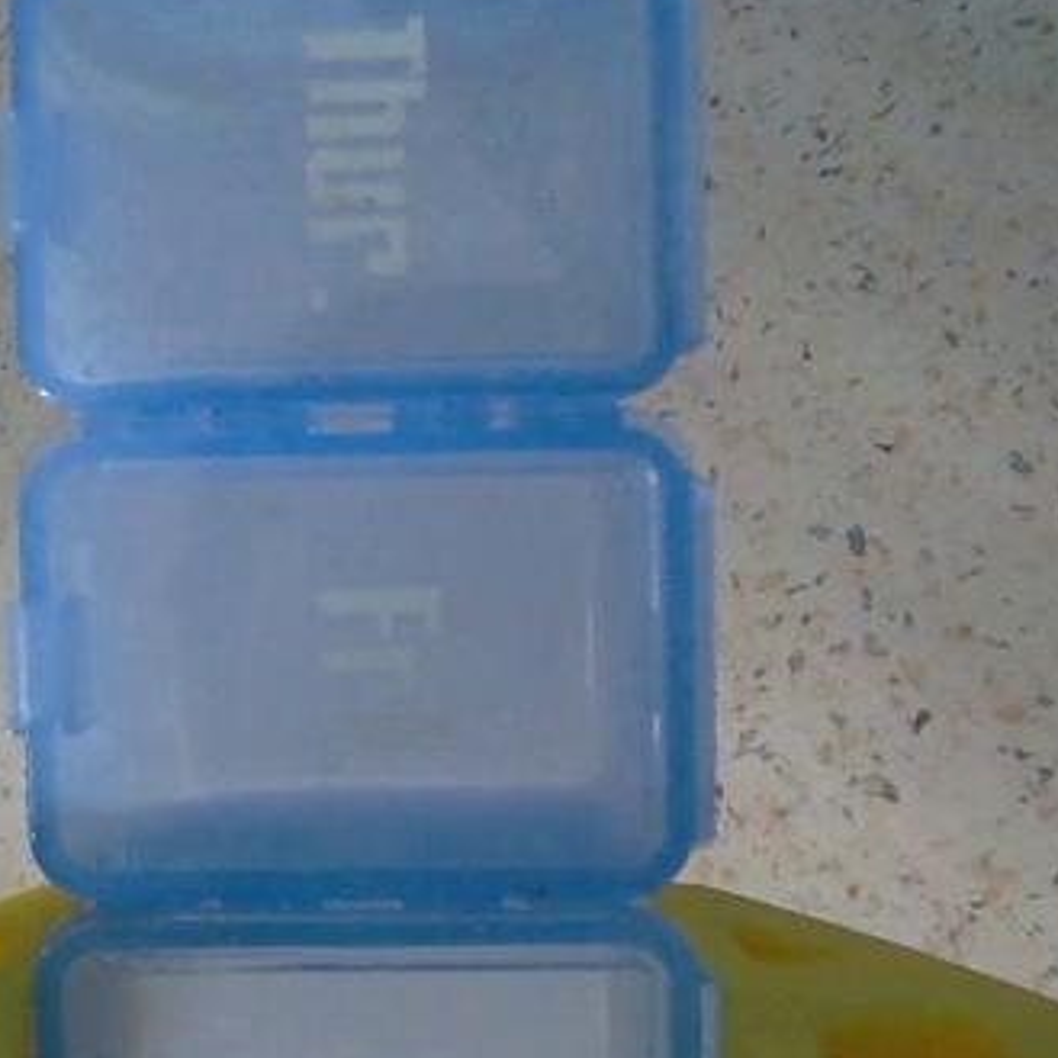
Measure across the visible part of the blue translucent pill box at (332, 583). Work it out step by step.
True size ≈ 3.9 cm
Endpoints: (21, 591), (708, 574)
Size in the image = sqrt((708 - 21)^2 + (591 - 574)^2) = 687 px
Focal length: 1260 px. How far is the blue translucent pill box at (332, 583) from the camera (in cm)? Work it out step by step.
Depth = focal length * true size / size in the image = 1260 * 3.9 / 687 = 7.2 cm
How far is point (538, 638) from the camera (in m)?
0.070
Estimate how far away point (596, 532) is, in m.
0.070
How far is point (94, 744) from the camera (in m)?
0.072
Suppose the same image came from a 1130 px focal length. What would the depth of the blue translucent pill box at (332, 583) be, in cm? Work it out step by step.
Depth = focal length * true size / size in the image = 1130 * 3.9 / 687 = 6.4 cm
